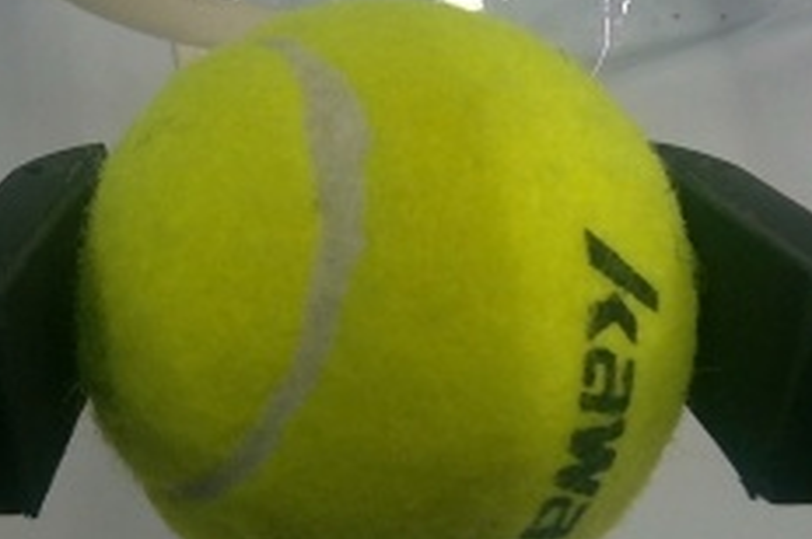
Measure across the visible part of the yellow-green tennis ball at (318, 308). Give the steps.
Real span: about 6.4 cm
Endpoints: (82, 308), (694, 308)
Span in the image = 694 - 82 = 612 px
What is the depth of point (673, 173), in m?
0.093
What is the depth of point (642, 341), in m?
0.071
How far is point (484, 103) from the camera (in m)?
0.072
